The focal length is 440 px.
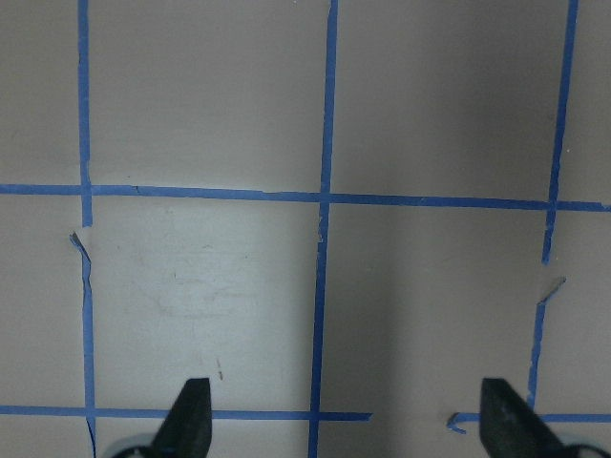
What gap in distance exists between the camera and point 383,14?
440 mm

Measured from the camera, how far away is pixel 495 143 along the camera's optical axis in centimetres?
46.0

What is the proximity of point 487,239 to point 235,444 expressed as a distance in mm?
354

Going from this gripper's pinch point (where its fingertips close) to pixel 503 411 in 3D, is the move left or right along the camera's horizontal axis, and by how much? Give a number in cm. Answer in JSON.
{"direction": "right", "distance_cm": 4.4}

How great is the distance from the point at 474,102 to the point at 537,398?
335 mm

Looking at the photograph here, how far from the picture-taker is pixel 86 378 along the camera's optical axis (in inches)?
18.62

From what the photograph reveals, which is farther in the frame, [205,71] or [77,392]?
[77,392]

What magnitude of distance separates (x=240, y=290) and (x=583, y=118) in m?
0.402

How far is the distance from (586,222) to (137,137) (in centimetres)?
47.9

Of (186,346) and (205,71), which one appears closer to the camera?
(205,71)

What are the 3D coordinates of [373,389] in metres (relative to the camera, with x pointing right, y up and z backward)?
(0.072, -0.175, -0.488)

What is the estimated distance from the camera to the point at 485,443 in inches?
5.58

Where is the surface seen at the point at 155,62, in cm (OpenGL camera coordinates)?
(-15.1, 16.6, -43.6)

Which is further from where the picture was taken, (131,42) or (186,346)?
(186,346)

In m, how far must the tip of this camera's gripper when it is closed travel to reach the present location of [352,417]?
0.365

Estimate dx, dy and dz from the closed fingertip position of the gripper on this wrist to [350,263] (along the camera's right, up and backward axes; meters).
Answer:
(0.033, 0.022, -0.310)

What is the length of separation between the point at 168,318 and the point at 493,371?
14.16 inches

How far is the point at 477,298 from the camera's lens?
1.575 feet

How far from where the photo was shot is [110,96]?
1.439 feet

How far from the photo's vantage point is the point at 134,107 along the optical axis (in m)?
0.441

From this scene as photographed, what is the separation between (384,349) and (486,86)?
11.68 inches

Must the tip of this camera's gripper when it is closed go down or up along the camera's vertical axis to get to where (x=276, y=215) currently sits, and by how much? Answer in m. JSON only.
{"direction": "up", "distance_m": 0.074}

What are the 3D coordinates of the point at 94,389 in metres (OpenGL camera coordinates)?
(-0.229, -0.171, -0.475)

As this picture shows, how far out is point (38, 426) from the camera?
477 millimetres

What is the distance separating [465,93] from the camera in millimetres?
453
